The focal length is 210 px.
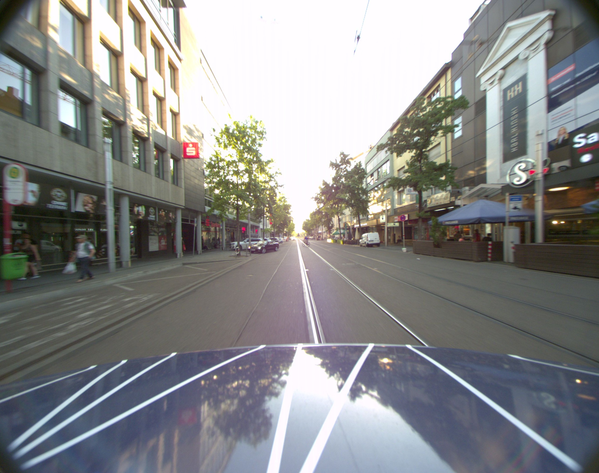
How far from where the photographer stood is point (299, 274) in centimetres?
909

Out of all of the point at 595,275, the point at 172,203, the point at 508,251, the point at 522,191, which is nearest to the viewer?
the point at 595,275

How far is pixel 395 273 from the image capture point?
9137mm

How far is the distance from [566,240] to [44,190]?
76.7ft

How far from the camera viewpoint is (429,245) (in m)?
14.2

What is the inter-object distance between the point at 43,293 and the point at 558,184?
65.0ft

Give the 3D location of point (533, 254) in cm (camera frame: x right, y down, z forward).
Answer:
(880, 59, 796)

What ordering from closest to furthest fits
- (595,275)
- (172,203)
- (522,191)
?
(595,275) < (522,191) < (172,203)

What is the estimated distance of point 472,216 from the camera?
11.5m

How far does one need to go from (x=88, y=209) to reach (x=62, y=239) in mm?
3696

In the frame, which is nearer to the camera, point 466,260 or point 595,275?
point 595,275

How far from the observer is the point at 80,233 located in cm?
1575

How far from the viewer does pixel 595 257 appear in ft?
20.8

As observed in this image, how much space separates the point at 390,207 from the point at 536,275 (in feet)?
81.7

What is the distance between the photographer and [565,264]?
7.09 m

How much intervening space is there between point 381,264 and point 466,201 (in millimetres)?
9382

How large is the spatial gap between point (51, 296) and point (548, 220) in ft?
66.3

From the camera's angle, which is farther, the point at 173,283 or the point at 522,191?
the point at 522,191

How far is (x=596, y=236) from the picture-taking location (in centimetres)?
602

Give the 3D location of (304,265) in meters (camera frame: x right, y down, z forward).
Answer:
(0.23, 1.50, 11.69)

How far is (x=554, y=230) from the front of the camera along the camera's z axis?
42.8ft

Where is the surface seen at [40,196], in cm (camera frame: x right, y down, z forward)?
(-918, -150, 743)

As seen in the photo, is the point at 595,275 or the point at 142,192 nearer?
the point at 595,275
